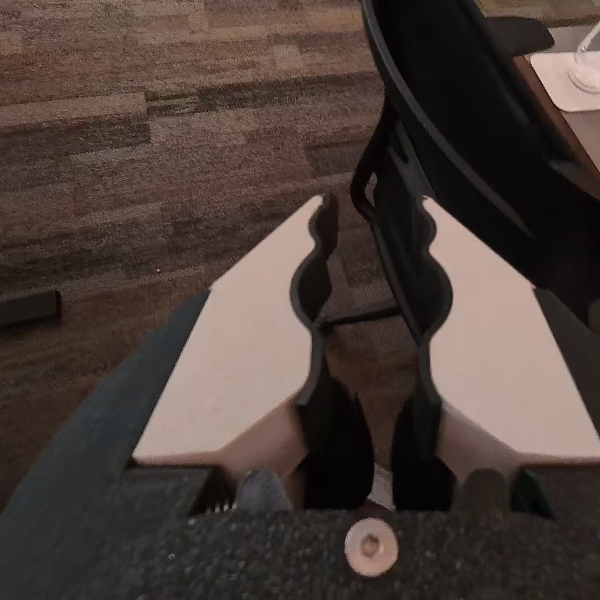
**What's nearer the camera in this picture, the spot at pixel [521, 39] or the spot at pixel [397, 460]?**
The spot at pixel [521, 39].

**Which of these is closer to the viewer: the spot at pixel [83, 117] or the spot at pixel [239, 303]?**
The spot at pixel [239, 303].

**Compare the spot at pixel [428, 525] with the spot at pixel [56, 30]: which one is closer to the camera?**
The spot at pixel [428, 525].

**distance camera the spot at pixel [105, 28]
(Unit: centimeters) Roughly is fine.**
About 177 centimetres.

